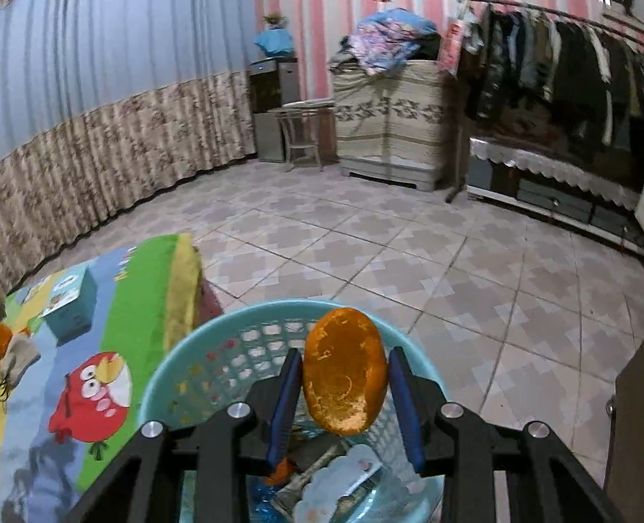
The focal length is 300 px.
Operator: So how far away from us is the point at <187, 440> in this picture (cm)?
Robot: 6.3cm
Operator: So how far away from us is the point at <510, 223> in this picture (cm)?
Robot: 142.8cm
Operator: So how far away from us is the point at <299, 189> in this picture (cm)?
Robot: 201.1cm
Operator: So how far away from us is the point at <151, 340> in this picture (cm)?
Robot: 28.7cm
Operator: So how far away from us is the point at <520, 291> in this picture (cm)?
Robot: 96.9cm
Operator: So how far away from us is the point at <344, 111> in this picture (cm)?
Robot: 187.9cm
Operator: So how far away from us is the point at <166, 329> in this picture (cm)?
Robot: 31.7cm
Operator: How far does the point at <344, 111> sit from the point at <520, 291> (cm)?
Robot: 159.8cm
